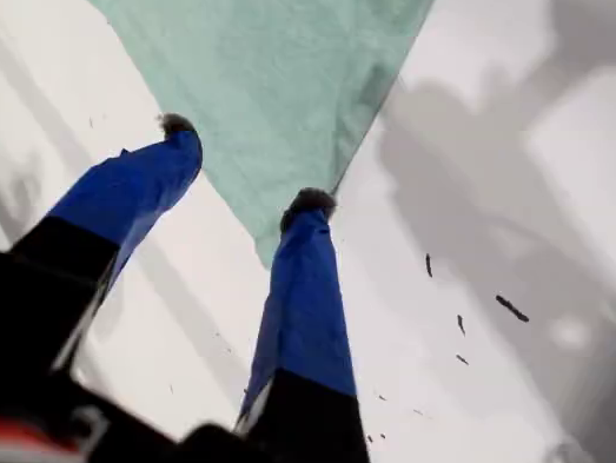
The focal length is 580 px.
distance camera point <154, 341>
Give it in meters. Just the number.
0.449

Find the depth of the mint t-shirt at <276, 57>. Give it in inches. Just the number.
12.9

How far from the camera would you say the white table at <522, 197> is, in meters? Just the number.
0.257

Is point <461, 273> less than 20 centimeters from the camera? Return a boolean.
False

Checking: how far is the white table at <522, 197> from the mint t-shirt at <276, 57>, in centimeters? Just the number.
15.7

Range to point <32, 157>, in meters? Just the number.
0.527

